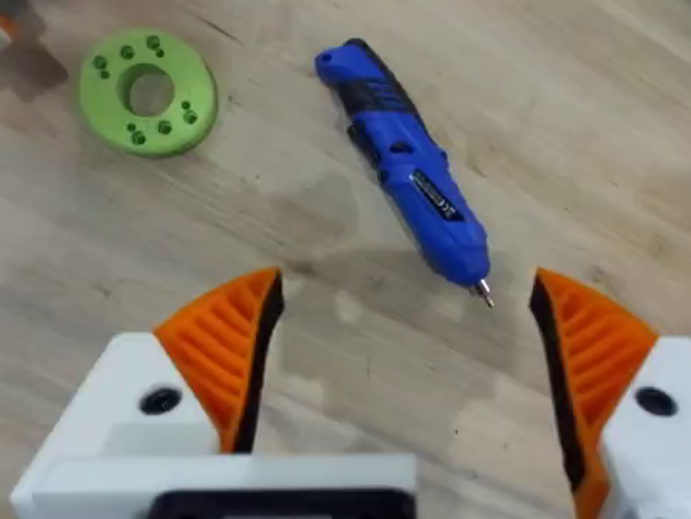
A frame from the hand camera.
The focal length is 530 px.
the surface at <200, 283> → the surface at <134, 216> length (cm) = 6.9
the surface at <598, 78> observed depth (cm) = 44.4
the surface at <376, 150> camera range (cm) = 39.5
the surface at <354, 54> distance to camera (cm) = 38.6
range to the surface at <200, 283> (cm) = 41.6
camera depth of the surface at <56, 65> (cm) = 40.6
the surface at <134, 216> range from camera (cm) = 41.1
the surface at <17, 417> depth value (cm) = 40.5
